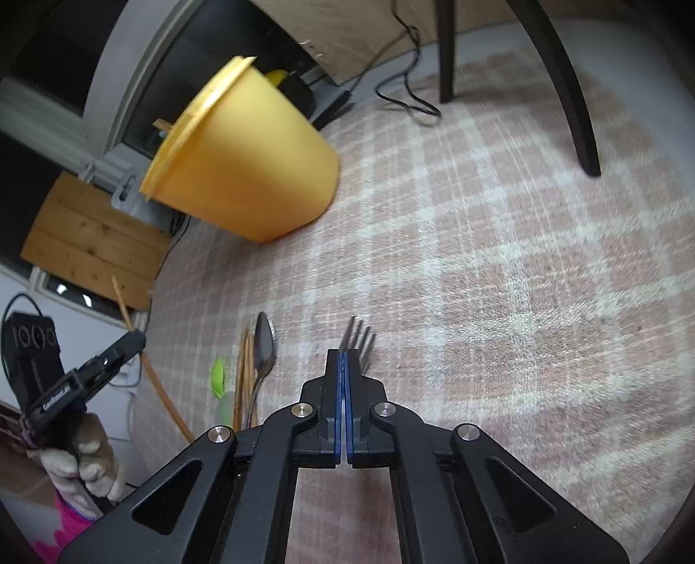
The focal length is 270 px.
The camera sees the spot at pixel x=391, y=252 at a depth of 0.170 m.
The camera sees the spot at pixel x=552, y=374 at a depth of 0.089 m.
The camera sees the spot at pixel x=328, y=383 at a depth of 0.095 m.
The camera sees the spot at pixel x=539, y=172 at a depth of 0.119 m.
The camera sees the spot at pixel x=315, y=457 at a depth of 0.064 m.
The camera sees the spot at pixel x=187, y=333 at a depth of 0.337 m.
